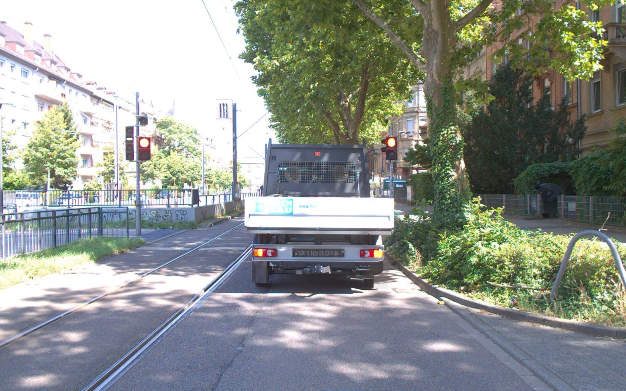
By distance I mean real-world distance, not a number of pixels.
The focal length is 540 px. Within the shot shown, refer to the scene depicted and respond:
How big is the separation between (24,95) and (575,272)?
66025 millimetres

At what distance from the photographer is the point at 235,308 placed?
719 cm

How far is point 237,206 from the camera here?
3621cm

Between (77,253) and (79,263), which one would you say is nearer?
(79,263)

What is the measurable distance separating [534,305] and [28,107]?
6685 cm

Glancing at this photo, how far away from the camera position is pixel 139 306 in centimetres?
702

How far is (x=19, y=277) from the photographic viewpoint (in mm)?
8823

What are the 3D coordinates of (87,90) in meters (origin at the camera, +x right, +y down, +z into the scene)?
(-32.73, -14.61, 78.84)

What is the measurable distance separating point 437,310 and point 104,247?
869cm

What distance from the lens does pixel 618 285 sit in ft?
20.3

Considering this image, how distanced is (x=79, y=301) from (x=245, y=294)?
2.29m

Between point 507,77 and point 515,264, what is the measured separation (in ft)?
76.6

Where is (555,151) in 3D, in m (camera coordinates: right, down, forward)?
(11.99, -2.07, 26.63)

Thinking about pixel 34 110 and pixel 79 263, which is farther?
pixel 34 110

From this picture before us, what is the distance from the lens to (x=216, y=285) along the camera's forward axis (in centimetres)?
887

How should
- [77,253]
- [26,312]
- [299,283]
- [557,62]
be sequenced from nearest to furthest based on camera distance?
[26,312], [299,283], [77,253], [557,62]

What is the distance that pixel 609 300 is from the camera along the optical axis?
614cm

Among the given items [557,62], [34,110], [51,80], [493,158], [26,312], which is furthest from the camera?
[51,80]

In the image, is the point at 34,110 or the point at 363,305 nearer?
the point at 363,305

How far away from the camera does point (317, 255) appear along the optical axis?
794 centimetres

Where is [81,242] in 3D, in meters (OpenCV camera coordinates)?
(-5.78, 1.12, 13.54)

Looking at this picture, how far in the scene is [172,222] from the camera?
72.5 ft

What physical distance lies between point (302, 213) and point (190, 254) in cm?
629
